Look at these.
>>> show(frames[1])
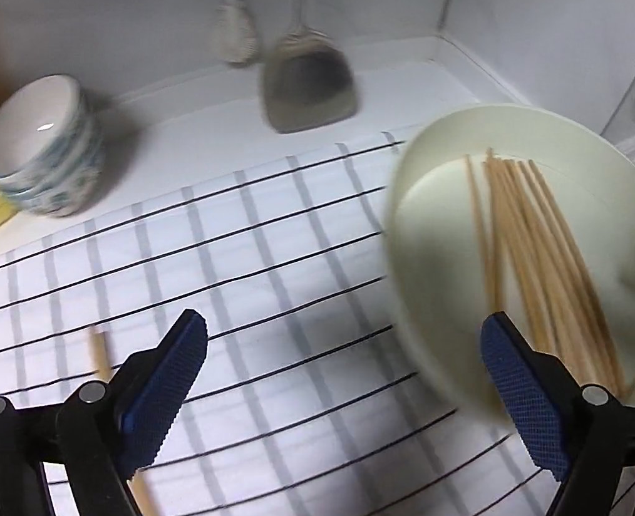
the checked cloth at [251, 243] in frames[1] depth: 304 mm
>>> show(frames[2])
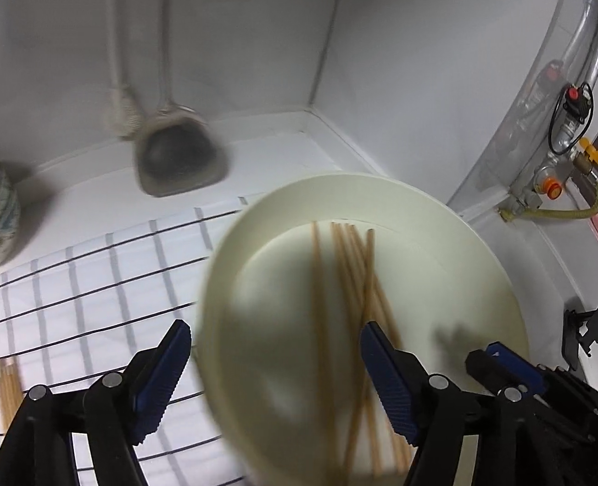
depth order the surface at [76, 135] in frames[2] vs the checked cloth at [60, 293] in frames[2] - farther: the surface at [76, 135] in frames[2]
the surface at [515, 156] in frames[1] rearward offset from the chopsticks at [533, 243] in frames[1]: 44 mm
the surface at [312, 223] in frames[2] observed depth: 279 mm
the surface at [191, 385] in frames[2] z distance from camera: 189 mm
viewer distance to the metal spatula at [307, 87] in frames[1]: 327 mm
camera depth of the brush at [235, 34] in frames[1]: 322 mm
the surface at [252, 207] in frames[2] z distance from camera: 205 mm
